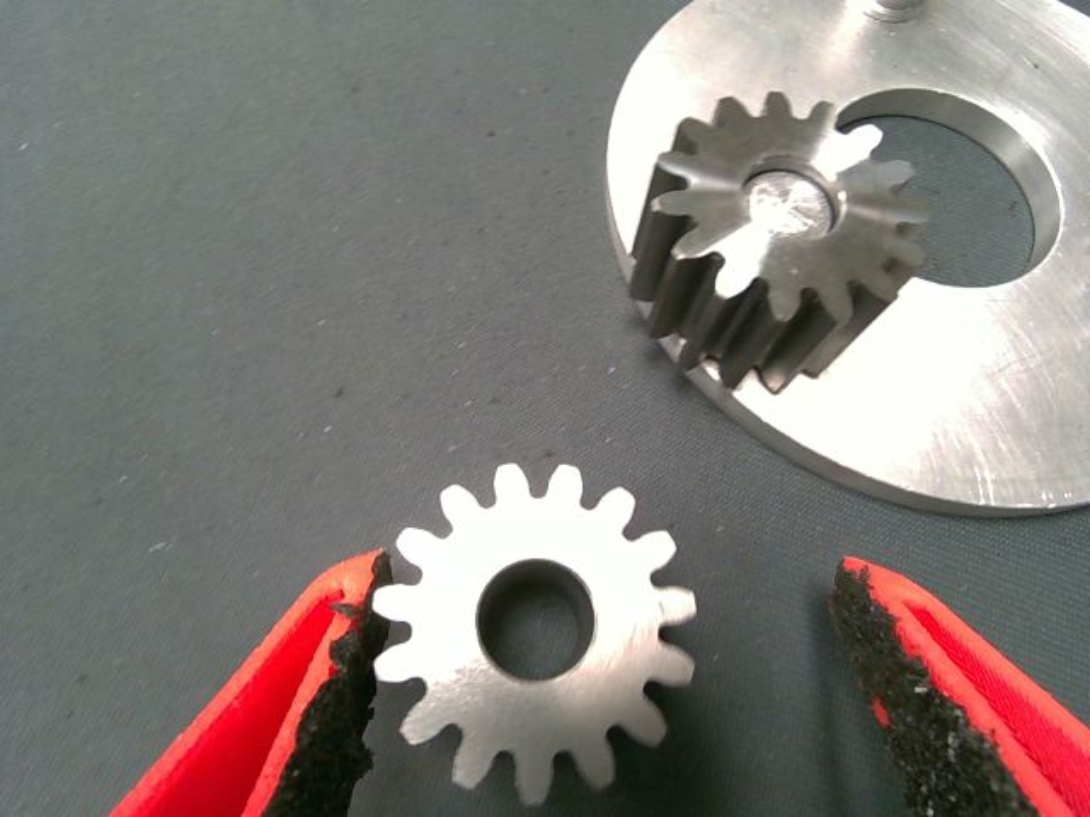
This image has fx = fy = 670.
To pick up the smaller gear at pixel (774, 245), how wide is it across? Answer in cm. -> 4.8 cm
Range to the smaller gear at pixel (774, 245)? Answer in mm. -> 97 mm
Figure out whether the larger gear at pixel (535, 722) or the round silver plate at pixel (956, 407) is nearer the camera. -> The larger gear
